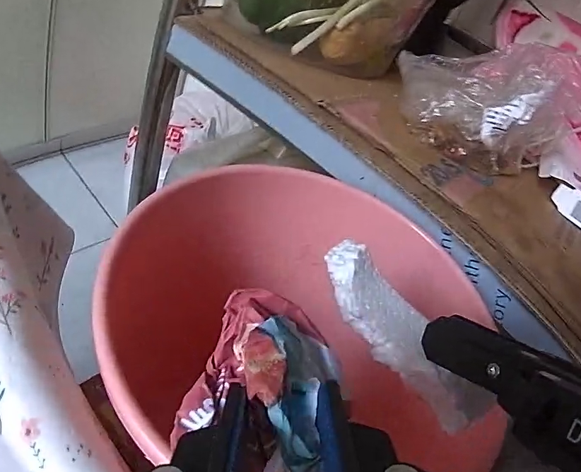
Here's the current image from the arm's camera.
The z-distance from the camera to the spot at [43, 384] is one hundred thirty-nine millimetres.
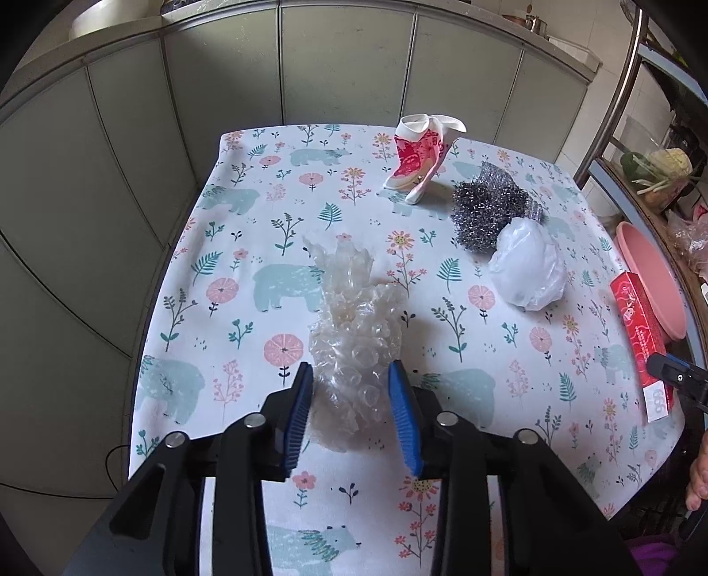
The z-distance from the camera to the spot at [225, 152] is two hundred fifty-one millimetres.
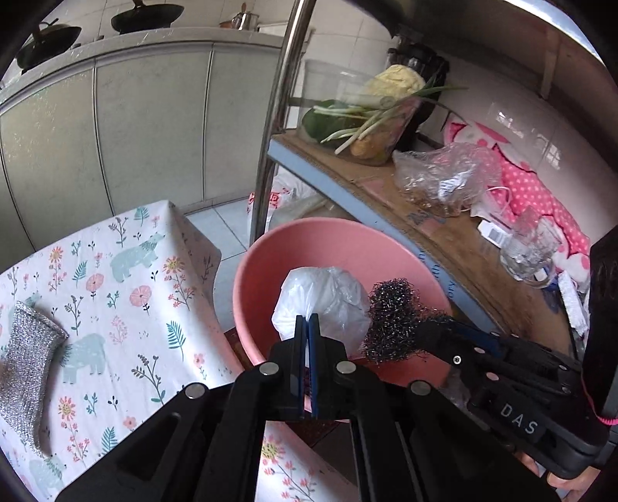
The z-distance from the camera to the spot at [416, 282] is two hundred seventy-one millimetres.
